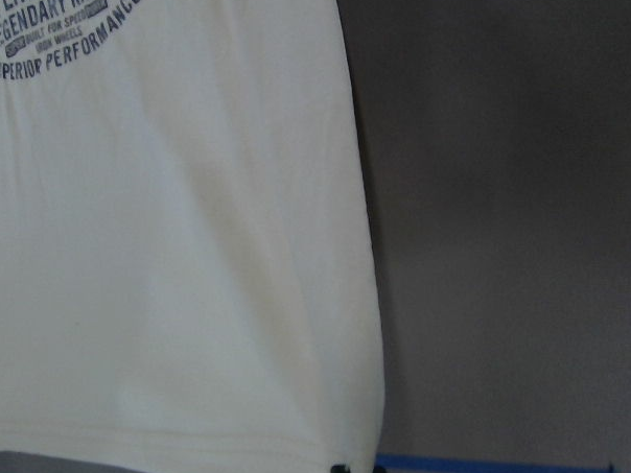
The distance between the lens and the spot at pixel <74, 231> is 33.1 centimeters.
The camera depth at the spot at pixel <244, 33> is 24.8 centimeters.
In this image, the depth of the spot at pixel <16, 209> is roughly 34.9 centimeters.
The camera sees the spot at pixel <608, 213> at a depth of 21.0 centimeters.
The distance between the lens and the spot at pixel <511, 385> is 24.6 centimeters.
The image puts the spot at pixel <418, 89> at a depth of 22.6 centimeters.
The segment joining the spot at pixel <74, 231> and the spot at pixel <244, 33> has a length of 18.4 centimeters.
